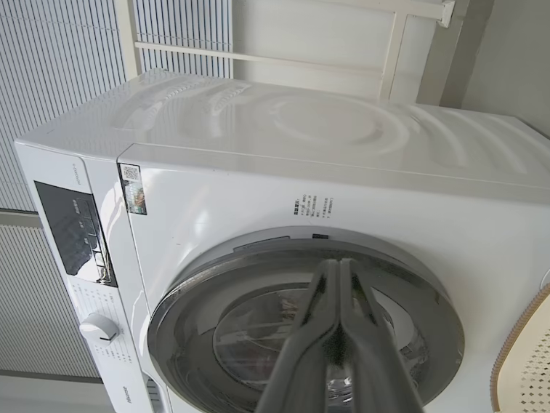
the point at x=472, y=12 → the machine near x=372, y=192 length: 0.9 metres
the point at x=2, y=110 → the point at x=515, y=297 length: 1.7 metres
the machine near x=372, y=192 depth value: 0.4 metres
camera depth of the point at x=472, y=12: 1.0 metres
